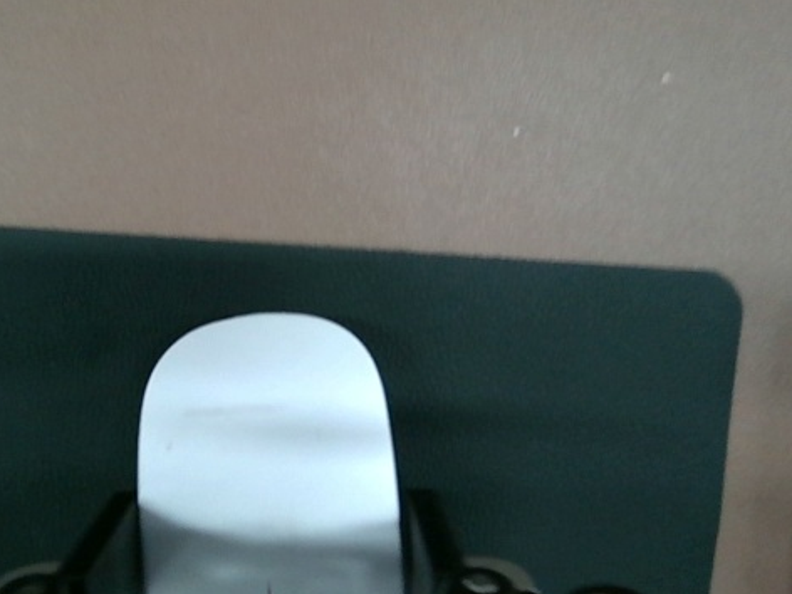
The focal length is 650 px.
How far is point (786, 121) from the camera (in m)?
0.157
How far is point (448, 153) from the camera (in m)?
0.157
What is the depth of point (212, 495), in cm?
14.5
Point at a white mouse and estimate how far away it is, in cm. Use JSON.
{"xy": [267, 450], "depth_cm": 14.6}
